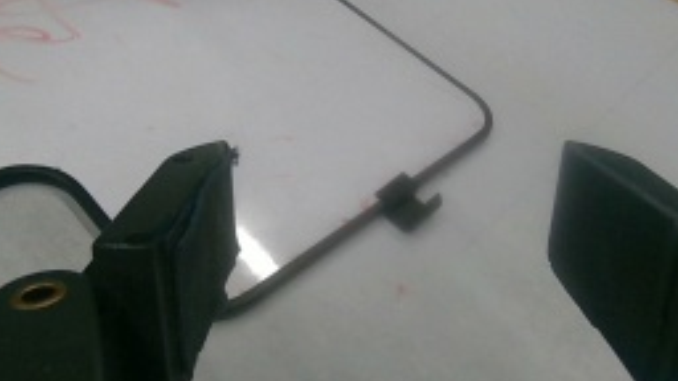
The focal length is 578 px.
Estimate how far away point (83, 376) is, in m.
0.055
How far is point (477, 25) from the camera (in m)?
0.308
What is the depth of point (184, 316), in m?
0.077
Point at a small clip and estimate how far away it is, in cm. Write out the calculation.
Location: (406, 202)
Opposite edges: (389, 182), (424, 218)
Apparent size = sqrt((424 - 389)^2 + (218 - 182)^2) = 50 px
Real size ≈ 1.8 cm
Depth = focal length * real size / apparent size = 578 * 1.8 / 50 = 20.8 cm
